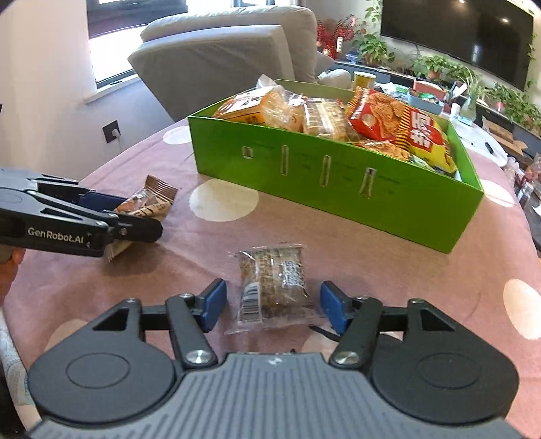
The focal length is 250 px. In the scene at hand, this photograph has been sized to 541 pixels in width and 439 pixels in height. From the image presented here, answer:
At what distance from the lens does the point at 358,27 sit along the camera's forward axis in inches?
67.90

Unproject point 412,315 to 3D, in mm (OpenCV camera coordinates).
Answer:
(47, 31, 72)

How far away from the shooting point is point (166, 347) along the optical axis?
122 mm

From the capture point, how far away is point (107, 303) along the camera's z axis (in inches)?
5.88

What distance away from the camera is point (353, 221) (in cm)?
21.2

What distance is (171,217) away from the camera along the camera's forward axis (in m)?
0.22

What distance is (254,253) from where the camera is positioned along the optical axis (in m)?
0.14

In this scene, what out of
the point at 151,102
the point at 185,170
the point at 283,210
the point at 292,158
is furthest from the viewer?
the point at 151,102

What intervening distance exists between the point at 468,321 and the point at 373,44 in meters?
2.43

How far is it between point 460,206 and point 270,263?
0.480ft

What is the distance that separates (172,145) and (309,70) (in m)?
0.50

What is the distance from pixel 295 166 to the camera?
0.673 feet

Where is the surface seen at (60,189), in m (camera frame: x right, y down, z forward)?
(-0.184, -0.031, 0.155)

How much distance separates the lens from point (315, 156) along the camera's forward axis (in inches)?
7.45

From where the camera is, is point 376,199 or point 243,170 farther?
point 243,170

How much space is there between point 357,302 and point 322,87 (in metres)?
0.34

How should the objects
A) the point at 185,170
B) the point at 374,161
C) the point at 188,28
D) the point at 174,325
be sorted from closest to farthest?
the point at 174,325 → the point at 374,161 → the point at 185,170 → the point at 188,28

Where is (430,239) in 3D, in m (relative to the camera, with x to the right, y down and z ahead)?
(0.132, 0.012, 0.181)

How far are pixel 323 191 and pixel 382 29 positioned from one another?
2.52 m

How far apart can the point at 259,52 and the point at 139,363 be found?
60.9cm

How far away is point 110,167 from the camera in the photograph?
29.5 centimetres

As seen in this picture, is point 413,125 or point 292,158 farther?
point 413,125

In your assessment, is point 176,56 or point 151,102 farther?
point 151,102
